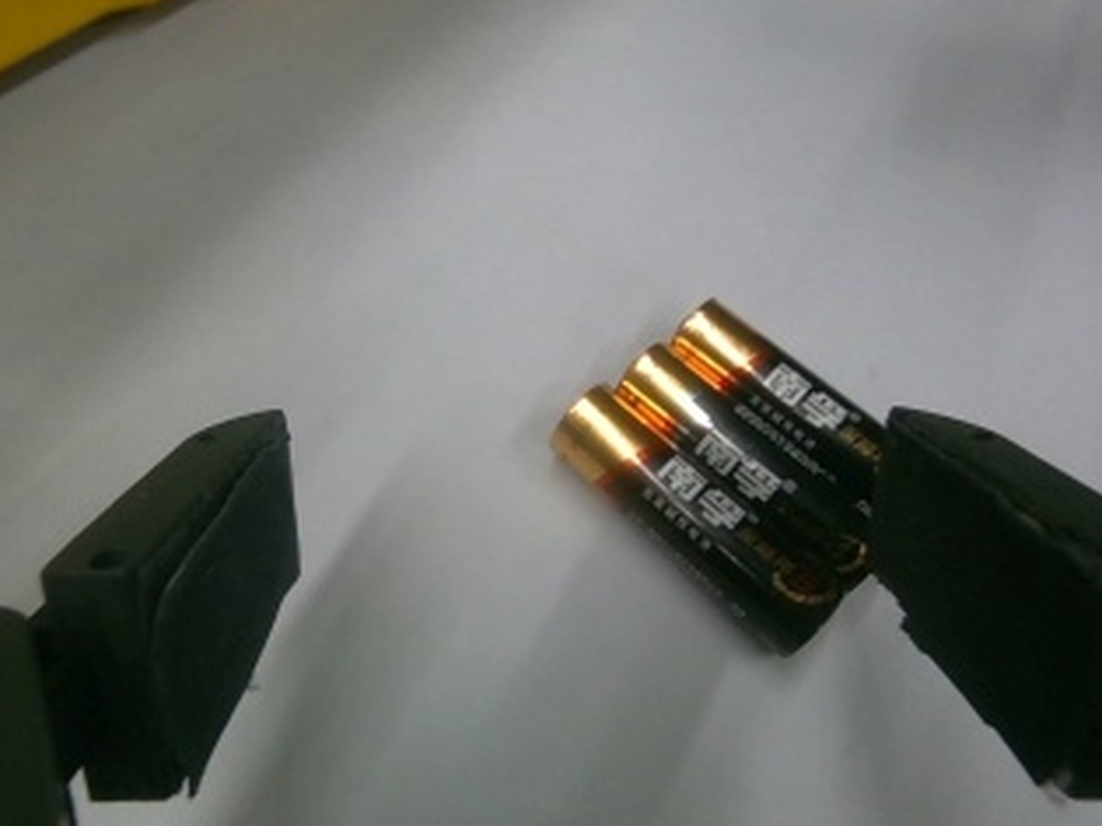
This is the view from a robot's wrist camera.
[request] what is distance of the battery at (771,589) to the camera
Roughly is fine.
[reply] The battery at (771,589) sits about 11 centimeters away.
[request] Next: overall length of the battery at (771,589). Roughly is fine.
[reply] 5 centimeters or so.
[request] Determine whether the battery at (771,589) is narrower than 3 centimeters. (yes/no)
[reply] Yes.
